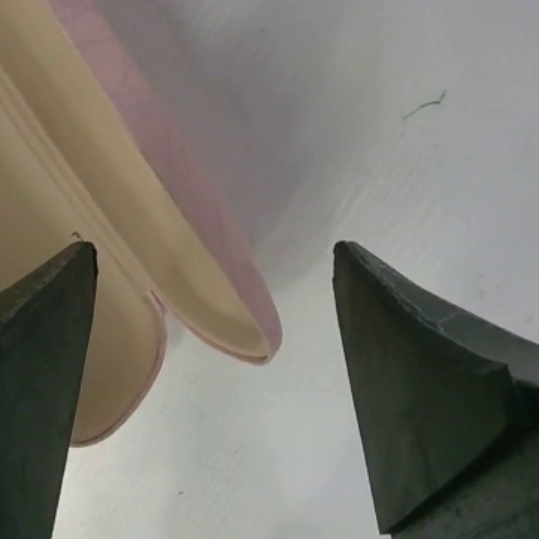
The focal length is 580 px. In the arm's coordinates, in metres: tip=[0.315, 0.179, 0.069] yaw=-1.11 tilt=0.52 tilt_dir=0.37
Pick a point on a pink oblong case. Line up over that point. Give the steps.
Pink oblong case: pixel (200, 230)
Where the gripper would land: (214, 240)
Gap right in the picture ≈ -0.004 m
Gap up in the picture ≈ 0.003 m
Picture right, in the arm's axes = (cos(yaw), sin(yaw)) = (cos(-1.11), sin(-1.11)) = (0.445, -0.896)
Picture up, in the arm's axes = (-sin(yaw), cos(yaw)) = (0.896, 0.445)
Move = gap right · picture right + gap up · picture up = -0.004 · (0.445, -0.896) + 0.003 · (0.896, 0.445) = (0.001, 0.005) m
New position = tip + move = (0.315, 0.179) + (0.001, 0.005) = (0.316, 0.184) m
Length of the move = √(0.001² + 0.005²) = 0.005 m
Lined up to begin with (within 0.02 m)? 0.005 < 0.02, so yes
